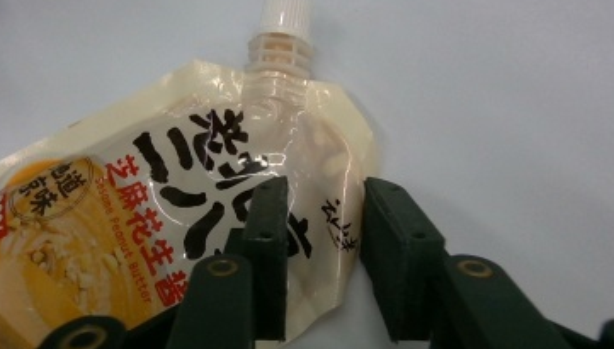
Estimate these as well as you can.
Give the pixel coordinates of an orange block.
can't see any orange block
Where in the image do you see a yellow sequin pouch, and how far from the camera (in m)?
no yellow sequin pouch visible
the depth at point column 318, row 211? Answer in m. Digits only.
0.091
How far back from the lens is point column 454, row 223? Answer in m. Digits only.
0.111
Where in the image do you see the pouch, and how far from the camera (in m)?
column 128, row 228, 0.099 m
